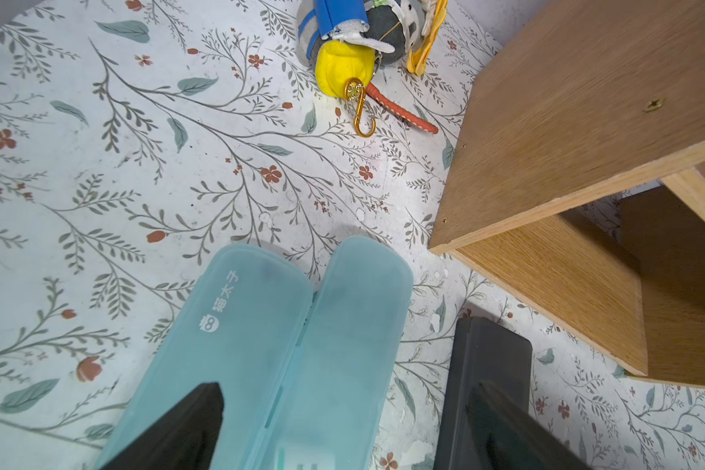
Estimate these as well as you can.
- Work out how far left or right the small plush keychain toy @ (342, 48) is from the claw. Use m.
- left by 0.008 m
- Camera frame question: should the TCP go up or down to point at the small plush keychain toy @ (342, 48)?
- up
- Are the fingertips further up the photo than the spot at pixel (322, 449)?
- yes
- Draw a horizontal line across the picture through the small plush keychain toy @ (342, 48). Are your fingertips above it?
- no
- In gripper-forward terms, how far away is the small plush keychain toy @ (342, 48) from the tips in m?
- ~0.208 m
